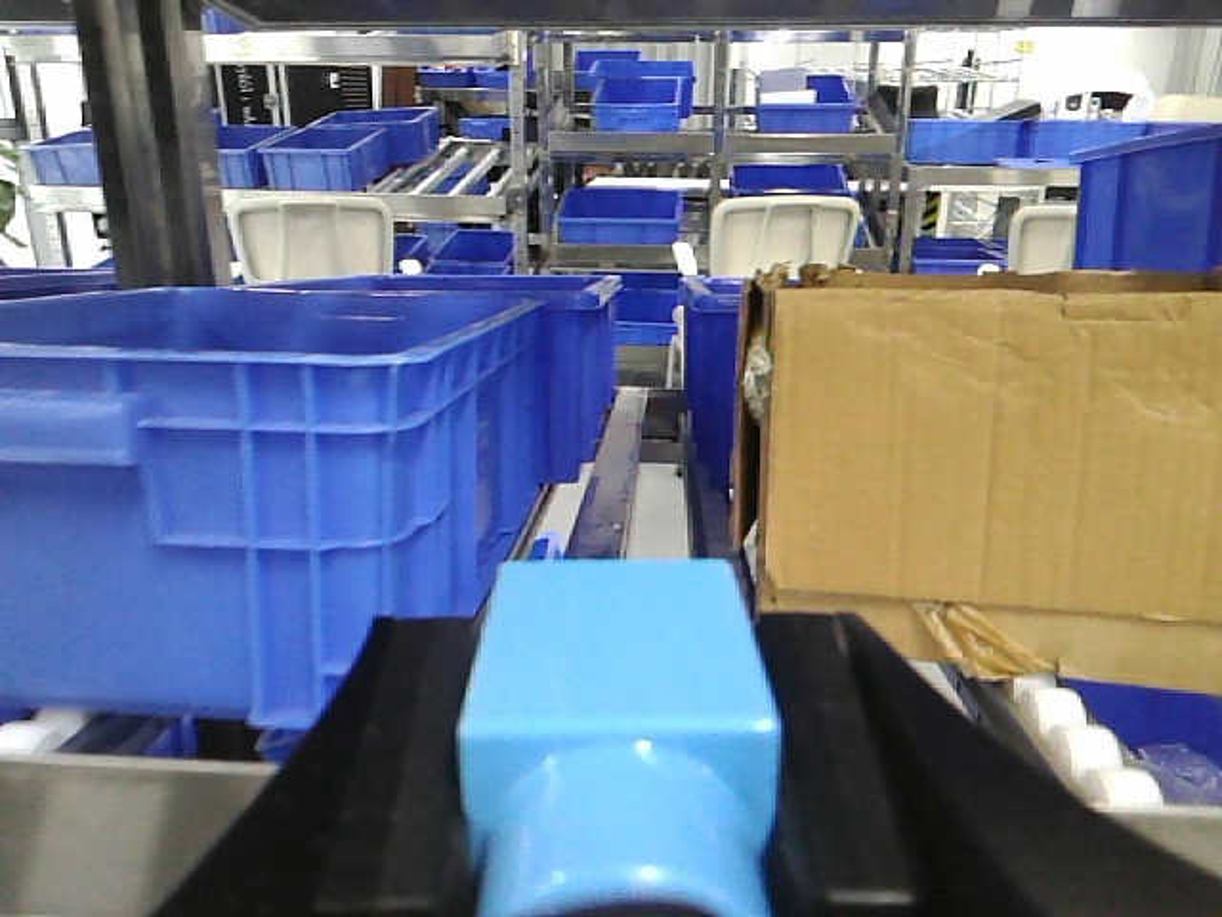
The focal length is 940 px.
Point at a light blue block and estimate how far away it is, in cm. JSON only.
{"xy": [621, 726], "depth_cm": 8.6}
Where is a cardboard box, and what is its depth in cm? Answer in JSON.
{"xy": [995, 444], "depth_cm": 45.9}
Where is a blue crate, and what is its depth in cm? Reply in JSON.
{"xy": [249, 472], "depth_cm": 39.0}
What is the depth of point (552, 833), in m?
0.078
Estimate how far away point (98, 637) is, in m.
0.422
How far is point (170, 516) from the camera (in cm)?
40.1
